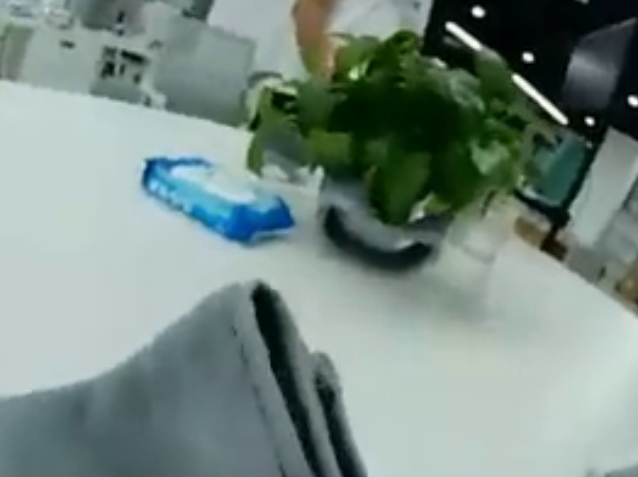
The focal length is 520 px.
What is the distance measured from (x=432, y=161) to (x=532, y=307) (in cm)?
44.4

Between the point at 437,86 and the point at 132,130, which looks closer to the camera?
the point at 437,86

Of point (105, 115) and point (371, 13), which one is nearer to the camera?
point (105, 115)

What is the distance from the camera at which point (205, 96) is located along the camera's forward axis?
92.56 inches

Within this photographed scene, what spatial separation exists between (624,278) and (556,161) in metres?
4.853

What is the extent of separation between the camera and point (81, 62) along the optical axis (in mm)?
2424

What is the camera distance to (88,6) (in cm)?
291.1

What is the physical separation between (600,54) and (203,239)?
6.431 ft

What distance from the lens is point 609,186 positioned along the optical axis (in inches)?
222.66

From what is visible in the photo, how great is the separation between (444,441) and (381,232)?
12.17 inches

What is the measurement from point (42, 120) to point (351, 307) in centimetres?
54.4

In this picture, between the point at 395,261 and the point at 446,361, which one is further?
the point at 395,261

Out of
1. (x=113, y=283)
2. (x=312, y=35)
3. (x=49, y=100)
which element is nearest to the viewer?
(x=113, y=283)

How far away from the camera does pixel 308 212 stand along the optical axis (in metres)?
0.779

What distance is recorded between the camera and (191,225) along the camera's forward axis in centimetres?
54.6

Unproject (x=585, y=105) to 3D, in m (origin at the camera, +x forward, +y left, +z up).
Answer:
(1.818, -1.045, 0.559)

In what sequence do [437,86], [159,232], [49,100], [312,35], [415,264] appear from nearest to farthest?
1. [159,232]
2. [437,86]
3. [415,264]
4. [49,100]
5. [312,35]

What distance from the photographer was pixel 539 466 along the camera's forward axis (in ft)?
1.238

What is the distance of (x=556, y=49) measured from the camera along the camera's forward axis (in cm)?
562.5

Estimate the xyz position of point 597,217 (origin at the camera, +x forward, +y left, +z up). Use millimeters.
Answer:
(5675, -3388, 346)

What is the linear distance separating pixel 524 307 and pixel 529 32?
19.821ft

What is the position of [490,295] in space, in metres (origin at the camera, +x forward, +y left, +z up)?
(0.820, -0.284, -0.090)

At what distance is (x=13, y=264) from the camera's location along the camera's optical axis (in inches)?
13.05
